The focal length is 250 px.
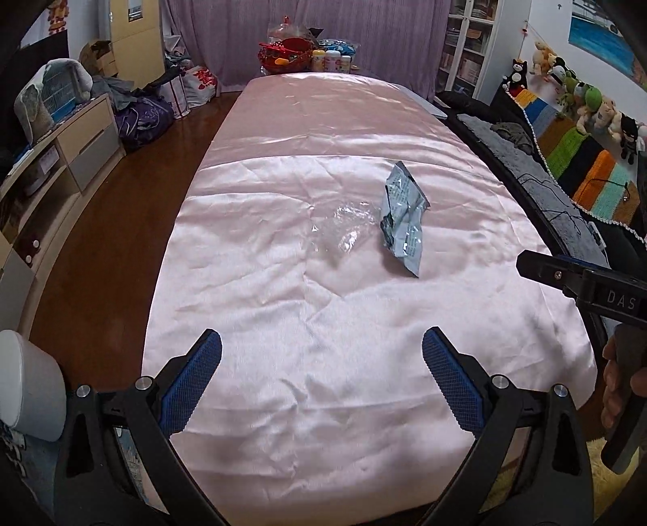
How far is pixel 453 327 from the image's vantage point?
199 millimetres

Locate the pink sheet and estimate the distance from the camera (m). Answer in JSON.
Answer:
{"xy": [324, 405], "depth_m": 0.157}

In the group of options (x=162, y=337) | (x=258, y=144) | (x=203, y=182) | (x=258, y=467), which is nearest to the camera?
(x=258, y=467)

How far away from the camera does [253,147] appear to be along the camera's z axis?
13.86 inches

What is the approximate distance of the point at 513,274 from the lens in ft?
0.79

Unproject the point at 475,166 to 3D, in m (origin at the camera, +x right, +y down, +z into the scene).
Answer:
(0.288, -0.178, 0.387)

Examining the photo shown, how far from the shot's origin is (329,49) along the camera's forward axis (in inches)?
29.32

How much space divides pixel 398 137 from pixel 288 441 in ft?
1.55

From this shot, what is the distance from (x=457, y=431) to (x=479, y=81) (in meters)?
2.12

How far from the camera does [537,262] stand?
11.8 cm

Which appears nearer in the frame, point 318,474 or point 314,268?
point 318,474

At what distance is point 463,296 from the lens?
0.721ft

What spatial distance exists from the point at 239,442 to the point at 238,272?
5.73 inches

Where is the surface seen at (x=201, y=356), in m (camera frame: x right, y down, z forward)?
(-0.050, 0.039, 0.087)

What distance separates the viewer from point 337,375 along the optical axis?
172 millimetres

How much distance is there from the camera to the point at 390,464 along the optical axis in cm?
12.8

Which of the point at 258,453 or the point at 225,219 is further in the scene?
the point at 225,219

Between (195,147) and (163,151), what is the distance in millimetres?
215
